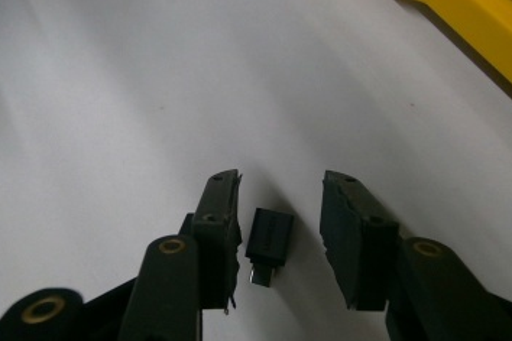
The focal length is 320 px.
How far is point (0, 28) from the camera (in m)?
0.165
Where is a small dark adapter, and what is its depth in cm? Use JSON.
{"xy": [272, 223], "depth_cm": 11.3}
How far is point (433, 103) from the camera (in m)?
0.127
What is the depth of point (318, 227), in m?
0.118
